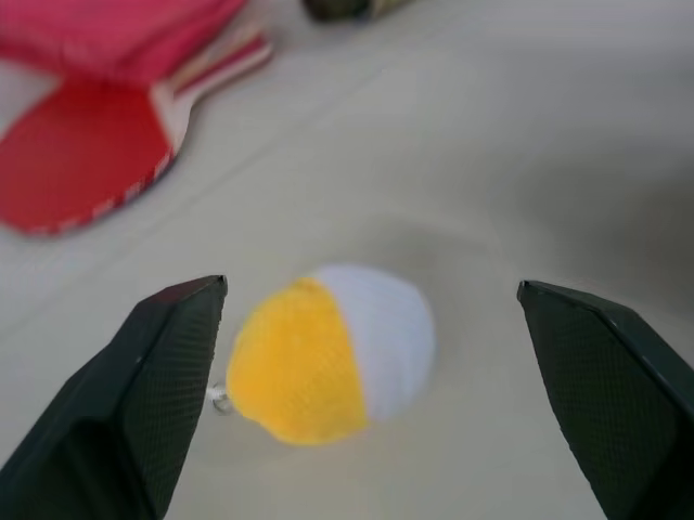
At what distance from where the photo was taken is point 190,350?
0.258 feet

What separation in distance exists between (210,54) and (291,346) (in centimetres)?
30.2

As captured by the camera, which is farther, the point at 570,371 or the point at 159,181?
the point at 159,181

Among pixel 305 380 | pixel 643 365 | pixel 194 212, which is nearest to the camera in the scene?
pixel 643 365

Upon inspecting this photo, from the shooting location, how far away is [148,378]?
6.3 cm

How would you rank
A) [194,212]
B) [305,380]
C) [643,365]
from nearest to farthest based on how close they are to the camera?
1. [643,365]
2. [305,380]
3. [194,212]

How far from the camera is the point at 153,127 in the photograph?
0.334 meters

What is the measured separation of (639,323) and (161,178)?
31.1 cm

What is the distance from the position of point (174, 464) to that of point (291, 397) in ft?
0.224

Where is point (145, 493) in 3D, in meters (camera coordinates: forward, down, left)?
(0.064, 0.035, 0.030)

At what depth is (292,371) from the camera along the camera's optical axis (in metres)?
0.140

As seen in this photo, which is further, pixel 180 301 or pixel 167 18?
pixel 167 18

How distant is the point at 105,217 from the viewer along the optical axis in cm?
30.6

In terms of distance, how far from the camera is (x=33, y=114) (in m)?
0.394

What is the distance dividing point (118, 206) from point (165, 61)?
0.135 m

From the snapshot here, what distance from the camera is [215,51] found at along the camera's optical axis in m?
0.349

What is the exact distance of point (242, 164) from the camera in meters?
0.296

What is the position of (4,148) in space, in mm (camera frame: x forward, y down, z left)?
(381, -101, 309)

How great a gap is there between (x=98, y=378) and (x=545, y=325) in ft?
0.280

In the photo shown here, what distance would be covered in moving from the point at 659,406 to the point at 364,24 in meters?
0.346

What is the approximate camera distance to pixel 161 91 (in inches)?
13.91

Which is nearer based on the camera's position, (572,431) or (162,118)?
(572,431)

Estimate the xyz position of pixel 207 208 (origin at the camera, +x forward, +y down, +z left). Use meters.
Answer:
(0.284, -0.035, 0.092)
